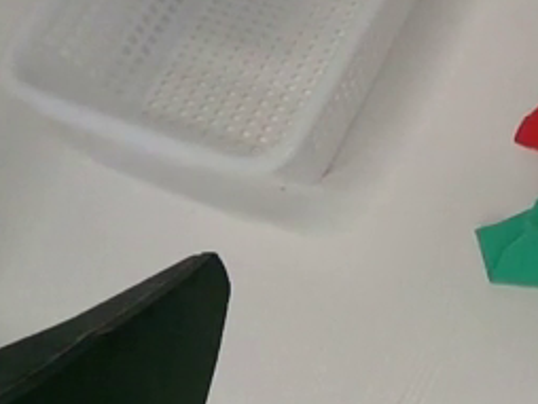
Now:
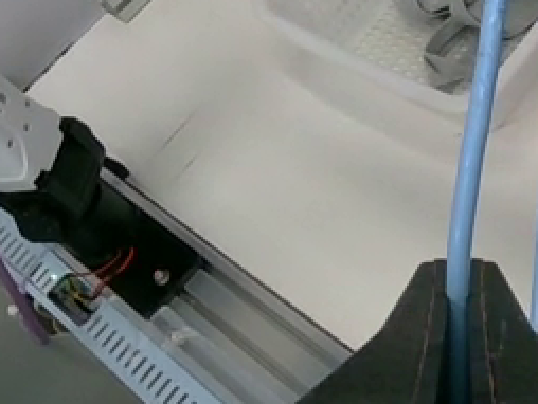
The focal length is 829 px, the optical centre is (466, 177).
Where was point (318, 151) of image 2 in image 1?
[119, 235]
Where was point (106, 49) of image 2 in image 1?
out of view
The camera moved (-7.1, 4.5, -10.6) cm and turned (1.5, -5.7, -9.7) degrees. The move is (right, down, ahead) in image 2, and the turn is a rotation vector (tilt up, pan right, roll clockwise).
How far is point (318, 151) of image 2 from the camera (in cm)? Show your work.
Same point in image 1: (119, 235)
Lens distortion: small
Corrected for the turn = (119, 235) rotated by (-1.5, 5.7, 9.7) degrees = (205, 204)
Disparity in x = 205 - 318 = -113 px
Pixels from centre = 205 - 466 = -261 px
Depth = (focal length * move right - pixels from centre * move ahead) / disparity = (829 * (-7.1) - (-261) * (-10.6)) / (-113) = (-5885.9 - 2766.6) / (-113) = -8652.5 / (-113) = 76.6 cm
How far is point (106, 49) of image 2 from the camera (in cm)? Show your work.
Same point in image 1: out of view, so can't triangulate
Depth by eye ≈ 89.2 cm
